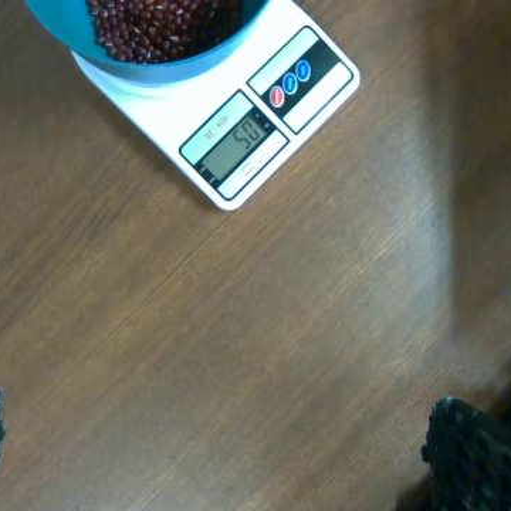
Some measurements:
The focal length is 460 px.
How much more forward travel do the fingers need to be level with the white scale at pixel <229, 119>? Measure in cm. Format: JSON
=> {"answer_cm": 28.8}
